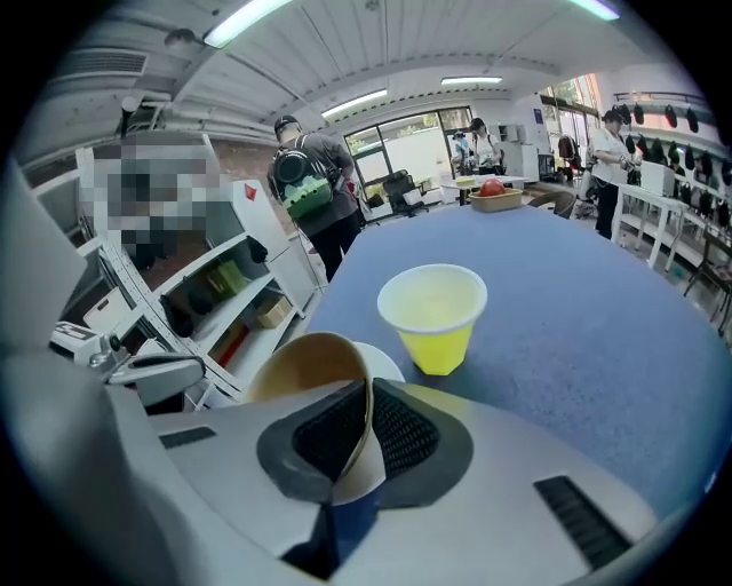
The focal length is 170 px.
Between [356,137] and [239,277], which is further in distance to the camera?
[356,137]

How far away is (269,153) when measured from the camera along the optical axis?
2439 millimetres

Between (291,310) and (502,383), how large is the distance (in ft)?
5.90

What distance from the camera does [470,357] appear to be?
0.15 meters

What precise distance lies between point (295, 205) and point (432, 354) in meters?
1.07

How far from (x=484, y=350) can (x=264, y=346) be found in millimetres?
1613

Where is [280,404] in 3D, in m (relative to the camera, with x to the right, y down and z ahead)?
(-0.046, 0.057, 0.074)

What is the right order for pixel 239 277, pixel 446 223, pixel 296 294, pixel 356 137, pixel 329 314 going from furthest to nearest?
pixel 356 137, pixel 296 294, pixel 239 277, pixel 446 223, pixel 329 314

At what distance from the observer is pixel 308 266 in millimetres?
2304

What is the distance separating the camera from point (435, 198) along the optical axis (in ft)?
13.10

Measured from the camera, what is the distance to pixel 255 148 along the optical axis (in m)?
2.10

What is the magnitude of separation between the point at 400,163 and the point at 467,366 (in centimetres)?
531.8

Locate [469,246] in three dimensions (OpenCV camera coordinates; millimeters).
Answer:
(209, -98, 326)

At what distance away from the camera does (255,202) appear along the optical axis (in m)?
1.40

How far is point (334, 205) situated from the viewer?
1028mm

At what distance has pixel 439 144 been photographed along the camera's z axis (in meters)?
3.55

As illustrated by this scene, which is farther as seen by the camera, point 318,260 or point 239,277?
point 318,260

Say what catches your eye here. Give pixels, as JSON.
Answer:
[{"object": "bowl", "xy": [301, 365]}, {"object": "plate", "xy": [387, 363]}]
